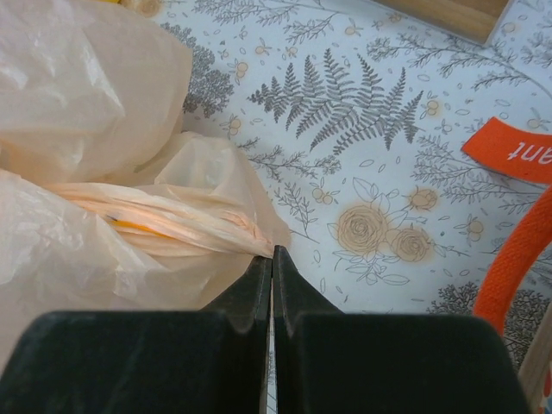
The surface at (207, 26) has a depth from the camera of 35.1cm.
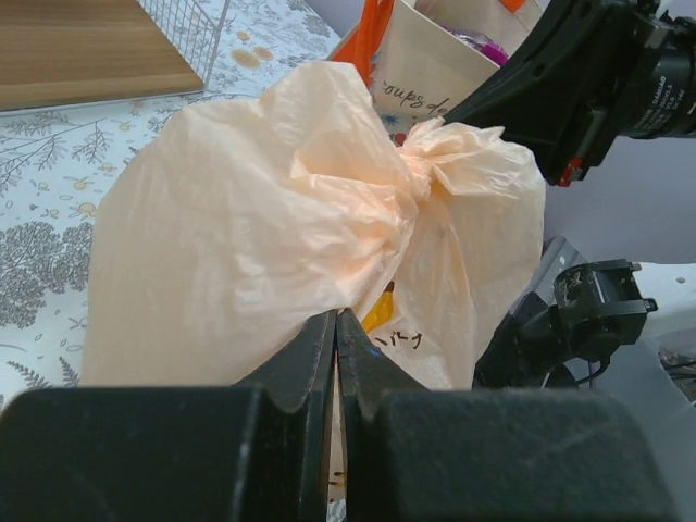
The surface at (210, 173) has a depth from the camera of 16.1cm.
